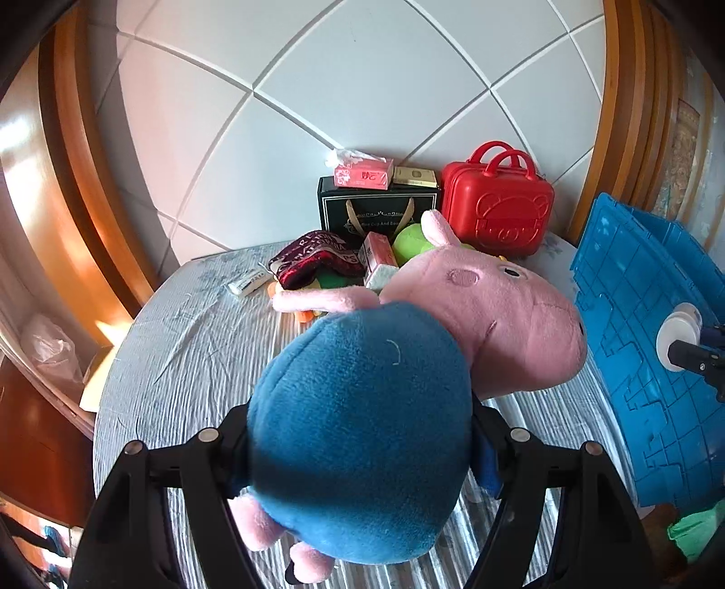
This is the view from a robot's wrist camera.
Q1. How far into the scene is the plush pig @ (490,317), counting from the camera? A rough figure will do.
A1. about 11 centimeters

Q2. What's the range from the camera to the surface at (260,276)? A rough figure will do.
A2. about 64 centimeters

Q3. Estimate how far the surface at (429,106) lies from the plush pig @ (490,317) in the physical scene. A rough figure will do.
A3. about 69 centimeters

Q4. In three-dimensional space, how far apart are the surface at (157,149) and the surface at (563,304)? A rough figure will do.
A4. about 85 centimeters

